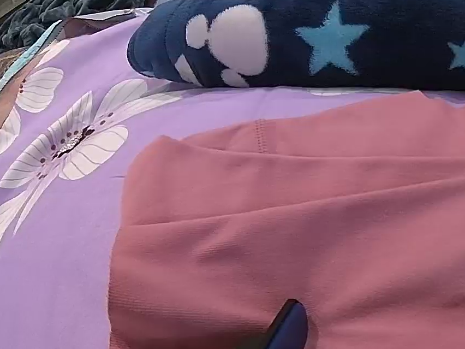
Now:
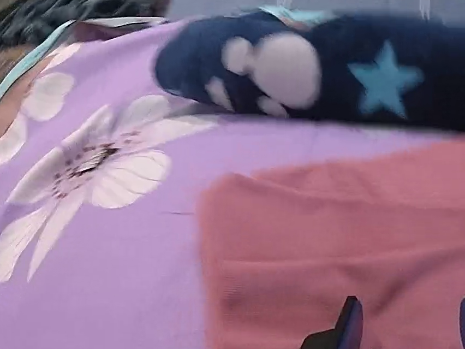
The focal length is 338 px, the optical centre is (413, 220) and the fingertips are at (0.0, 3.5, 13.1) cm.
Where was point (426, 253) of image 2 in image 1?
[343, 205]
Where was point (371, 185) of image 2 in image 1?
[296, 141]
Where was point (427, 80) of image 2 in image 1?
[377, 36]
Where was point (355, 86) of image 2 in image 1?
[305, 50]
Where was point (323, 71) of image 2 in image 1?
[273, 37]
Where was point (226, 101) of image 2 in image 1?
[193, 77]
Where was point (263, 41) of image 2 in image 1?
[221, 15]
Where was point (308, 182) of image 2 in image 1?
[233, 141]
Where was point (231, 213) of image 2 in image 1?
[155, 171]
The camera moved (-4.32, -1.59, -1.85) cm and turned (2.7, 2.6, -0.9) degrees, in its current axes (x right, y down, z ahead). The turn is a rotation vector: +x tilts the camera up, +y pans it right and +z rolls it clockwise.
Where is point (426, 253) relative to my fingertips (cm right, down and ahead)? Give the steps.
In image 1: (343, 205)
Lens distortion: small
Corrected for the turn = (343, 205) rotated by (-2.7, -2.6, 0.9) degrees = (327, 220)
Parallax in x = 327 - 426 = -99 px
Pixels from centre = 327 - 413 = -86 px
Depth = (focal length * move right - pixels from centre * move ahead) / parallax = (338 * (-4.32) - (-86) * (-1.85)) / (-99) = (-1460.16 - 159.1) / (-99) = -1619.26 / (-99) = 16.4 cm
Right of the camera = (x - centre x) * depth / focal length = (426 - 413) * 16.4 / 338 = 0.6 cm
Down from the camera = (y - centre y) * depth / focal length = (253 - 220) * 16.4 / 338 = 1.6 cm
Offset = (right, down, depth) - fingertips = (0.6, 1.6, 16.4) - (0.0, 3.5, 13.1) = (0.6, -1.9, 3.3) cm
Between the fingers? no
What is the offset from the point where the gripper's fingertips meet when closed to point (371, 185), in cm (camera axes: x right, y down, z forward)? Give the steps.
In image 1: (296, 141)
Lens distortion: small
Corrected for the turn = (296, 141) rotated by (-2.7, -2.6, 0.9) degrees = (281, 154)
Parallax in x = 281 - 371 = -90 px
Pixels from centre = 281 - 413 = -132 px
Depth = (focal length * move right - pixels from centre * move ahead) / parallax = (338 * (-4.32) - (-132) * (-1.85)) / (-90) = (-1460.16 - 244.2) / (-90) = -1704.36 / (-90) = 18.9 cm
Right of the camera = (x - centre x) * depth / focal length = (371 - 413) * 18.9 / 338 = -2.3 cm
Down from the camera = (y - centre y) * depth / focal length = (185 - 220) * 18.9 / 338 = -2.0 cm
Offset = (right, down, depth) - fingertips = (-2.3, -2.0, 18.9) - (0.0, 3.5, 13.1) = (-2.3, -5.5, 5.8) cm
Between the fingers? no
